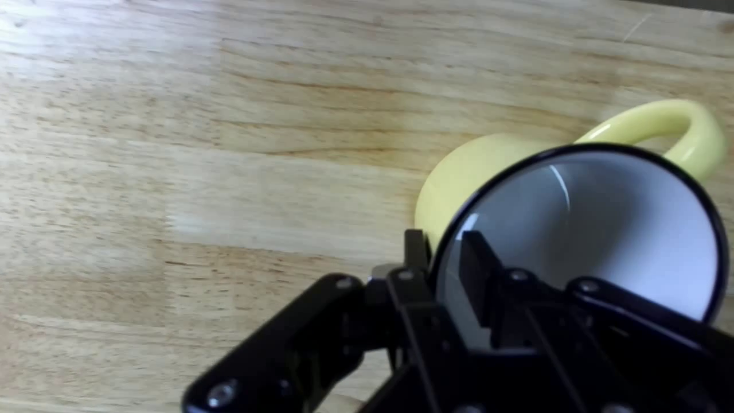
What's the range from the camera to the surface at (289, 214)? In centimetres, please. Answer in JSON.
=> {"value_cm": 21.7}
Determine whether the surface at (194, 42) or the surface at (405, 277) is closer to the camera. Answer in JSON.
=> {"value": "surface at (405, 277)"}
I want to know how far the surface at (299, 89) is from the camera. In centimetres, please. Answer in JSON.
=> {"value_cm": 20.0}
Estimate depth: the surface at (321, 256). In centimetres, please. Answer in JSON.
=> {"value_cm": 22.4}
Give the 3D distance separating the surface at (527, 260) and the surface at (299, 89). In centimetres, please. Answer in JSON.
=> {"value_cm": 14.2}
